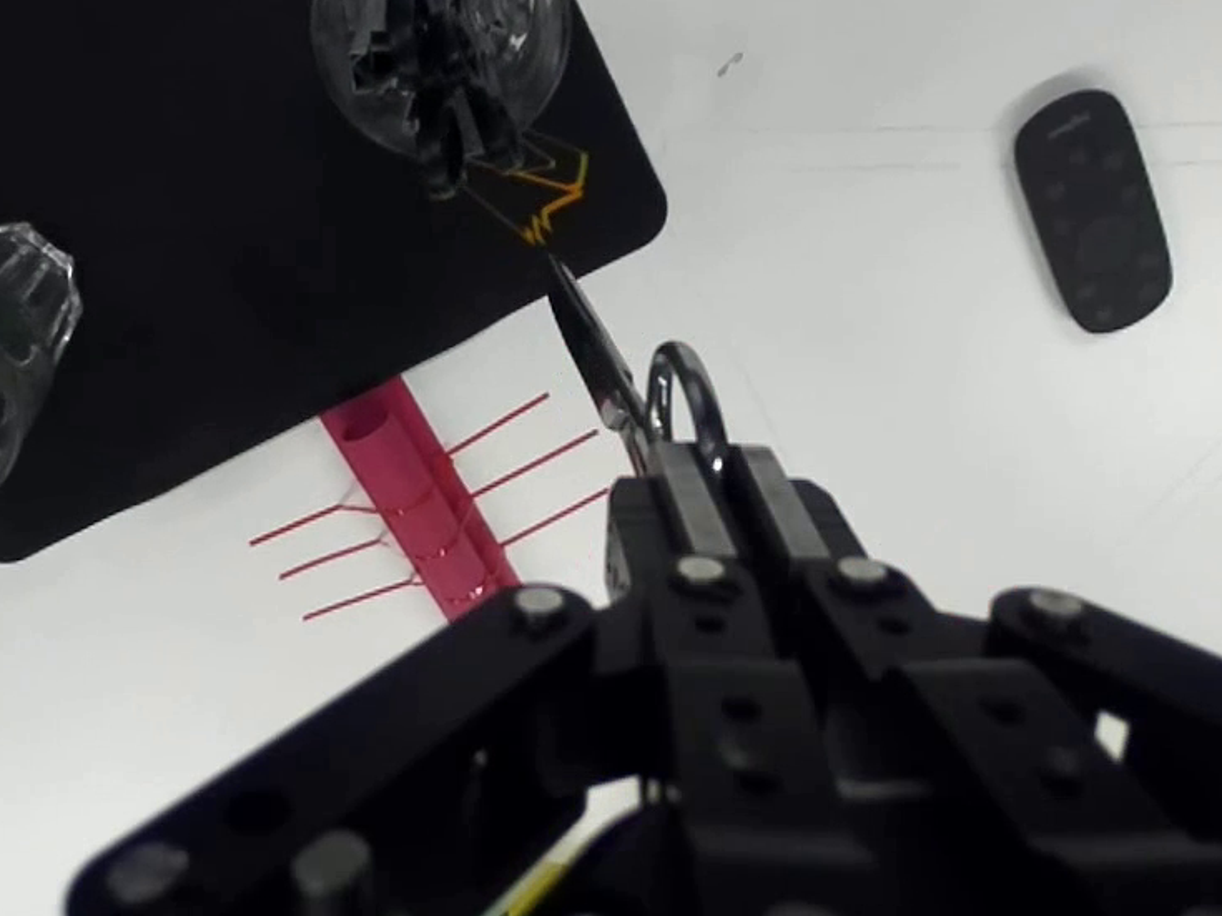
Q1. I'm wondering whether the black oval remote at (x=1074, y=150) is less wide than 0.02 m.
A1. no

